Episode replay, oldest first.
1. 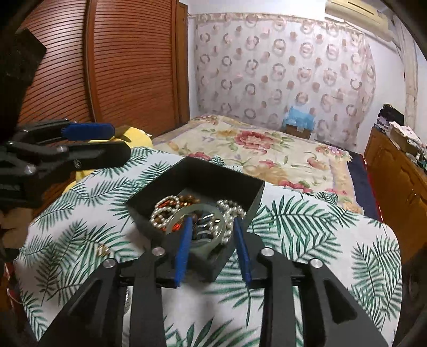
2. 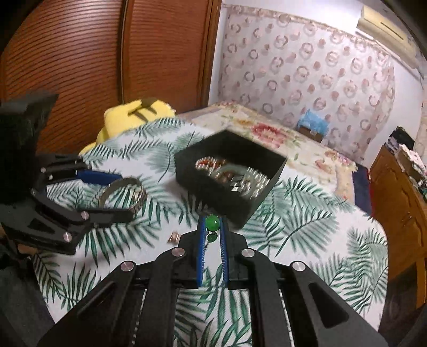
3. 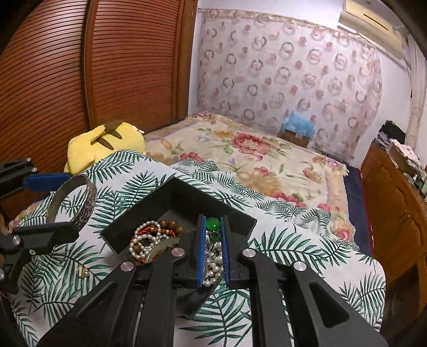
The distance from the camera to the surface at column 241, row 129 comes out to 1271 mm.
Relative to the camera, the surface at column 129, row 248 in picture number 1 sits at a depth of 186 mm.
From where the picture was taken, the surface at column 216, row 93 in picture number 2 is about 2179 mm away.
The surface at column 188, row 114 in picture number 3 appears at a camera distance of 2228 mm.
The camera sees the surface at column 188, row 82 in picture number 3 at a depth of 1858 mm.
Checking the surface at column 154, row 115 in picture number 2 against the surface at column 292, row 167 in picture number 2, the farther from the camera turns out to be the surface at column 292, row 167 in picture number 2.
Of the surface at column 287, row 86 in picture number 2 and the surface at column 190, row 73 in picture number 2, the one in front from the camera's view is the surface at column 190, row 73 in picture number 2.
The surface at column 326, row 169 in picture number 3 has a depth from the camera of 946 mm.
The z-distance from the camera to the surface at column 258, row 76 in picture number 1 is 1620 mm.
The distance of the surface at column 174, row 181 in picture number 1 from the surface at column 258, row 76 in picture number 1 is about 1944 mm.
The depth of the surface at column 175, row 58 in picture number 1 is 1001 mm.
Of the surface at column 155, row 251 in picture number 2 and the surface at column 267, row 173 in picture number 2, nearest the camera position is the surface at column 155, row 251 in picture number 2.
